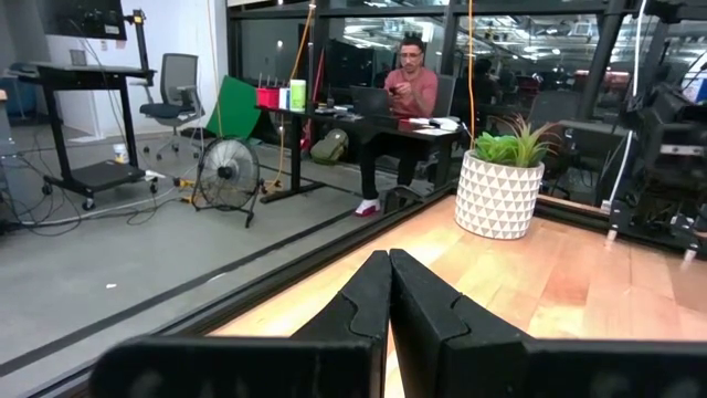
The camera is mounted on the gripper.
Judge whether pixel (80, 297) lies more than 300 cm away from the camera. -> No
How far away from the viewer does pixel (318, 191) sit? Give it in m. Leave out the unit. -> 3.239
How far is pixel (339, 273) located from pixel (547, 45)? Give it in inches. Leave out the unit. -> 130.8
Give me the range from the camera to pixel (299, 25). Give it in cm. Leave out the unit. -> 361.1
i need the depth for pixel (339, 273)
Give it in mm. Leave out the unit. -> 456
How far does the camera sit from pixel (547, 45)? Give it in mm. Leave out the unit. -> 2984
